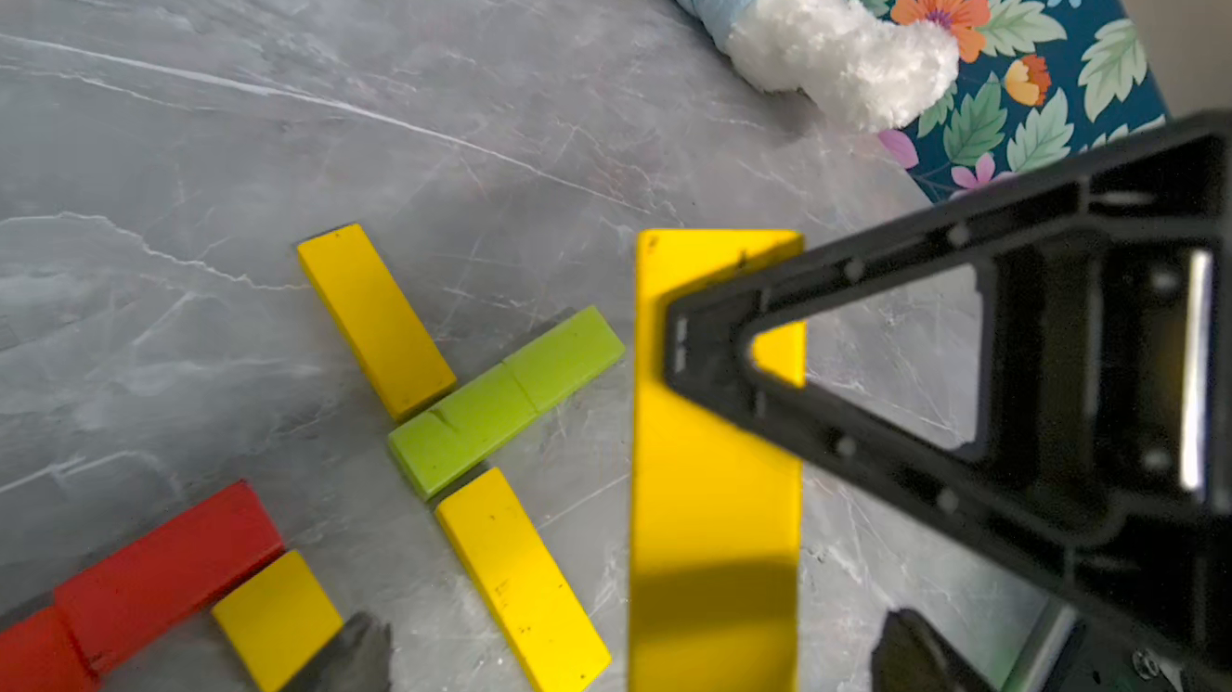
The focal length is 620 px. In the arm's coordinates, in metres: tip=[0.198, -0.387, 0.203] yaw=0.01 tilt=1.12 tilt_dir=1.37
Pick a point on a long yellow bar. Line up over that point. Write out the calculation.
Long yellow bar: pixel (712, 498)
Spot straight below the gripper: (611, 652)
Offset right in the picture: about 0.010 m
Offset up in the picture: about 0.020 m
Picture right, in the arm's axes = (cos(yaw), sin(yaw)) = (cos(0.01), sin(0.01)) = (1.000, 0.010)
Picture up, in the arm's axes = (-sin(yaw), cos(yaw)) = (-0.010, 1.000)
Move = offset right * picture right + offset up * picture up = 0.010 * (1.000, 0.010) + 0.020 * (-0.010, 1.000) = (0.010, 0.020) m
Target = tip + move = (0.198, -0.387) + (0.010, 0.020) = (0.208, -0.367) m
Length of the move = sqrt(0.010^2 + 0.020^2) = 0.022 m
Lined up before moving (within 0.02 m)? 0.022 >= 0.02, so no
